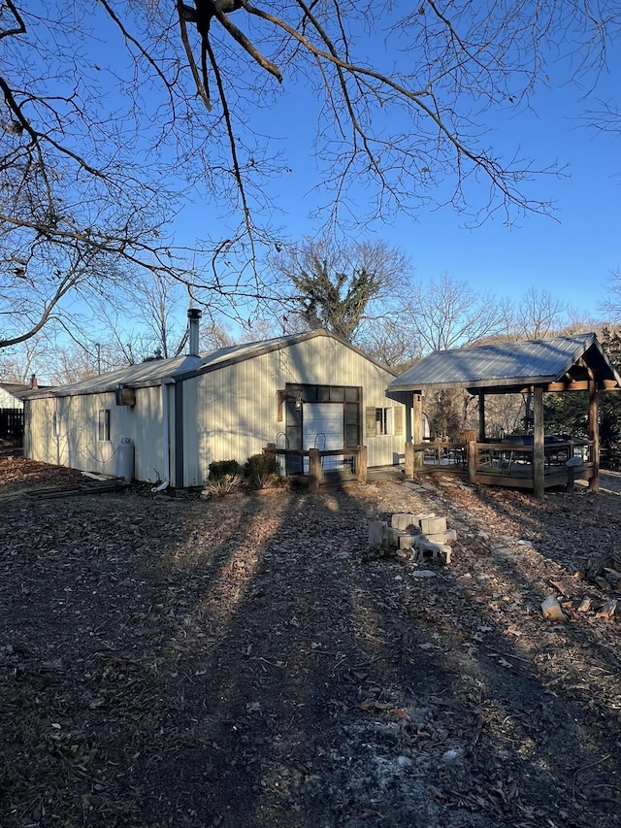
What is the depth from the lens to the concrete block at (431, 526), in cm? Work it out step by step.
Opposite edges: (420, 526), (447, 524)
Real span parallel to the image plane ≈ 34.8 cm
Apparent span = √((447 - 420)² + (526 - 524)²) = 27 px
Focal length ≈ 520 px
Depth = focal length · real span / apparent span = 520 · 34.8 / 27 = 670.2 cm
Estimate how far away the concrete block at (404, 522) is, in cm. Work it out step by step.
Opposite edges: (390, 524), (418, 524)
Real span parallel to the image plane ≈ 37.5 cm
Apparent span = 418 - 390 = 28 px
Depth = focal length · real span / apparent span = 520 · 37.5 / 28 = 696.4 cm
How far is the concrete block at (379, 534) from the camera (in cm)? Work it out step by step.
Opposite edges: (378, 520), (376, 548)
Real span parallel to the image plane ≈ 35.5 cm
Apparent span = √((378 - 376)² + (548 - 520)²) = 28 px
Depth = focal length · real span / apparent span = 520 · 35.5 / 28 = 659.3 cm
